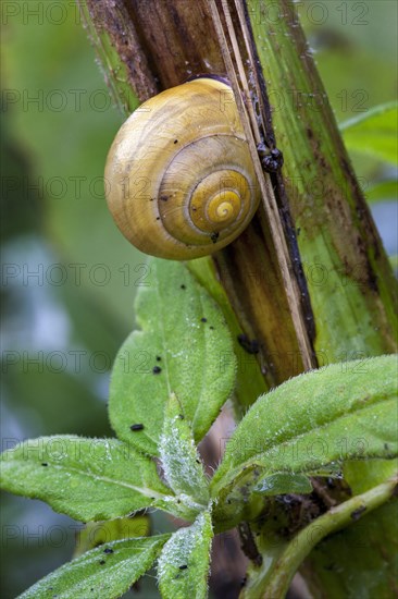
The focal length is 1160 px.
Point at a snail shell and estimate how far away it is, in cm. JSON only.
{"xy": [182, 172], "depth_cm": 13.5}
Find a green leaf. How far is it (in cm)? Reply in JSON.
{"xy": [172, 358], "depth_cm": 13.6}
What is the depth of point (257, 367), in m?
0.136
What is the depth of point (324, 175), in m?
0.130
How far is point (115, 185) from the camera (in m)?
0.134
